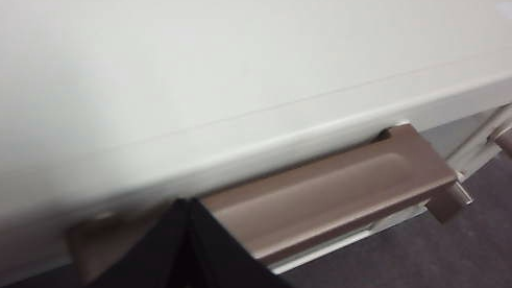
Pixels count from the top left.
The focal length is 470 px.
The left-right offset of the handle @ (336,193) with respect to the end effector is 4.8 cm to the right.
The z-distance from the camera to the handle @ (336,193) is 15.4 cm.
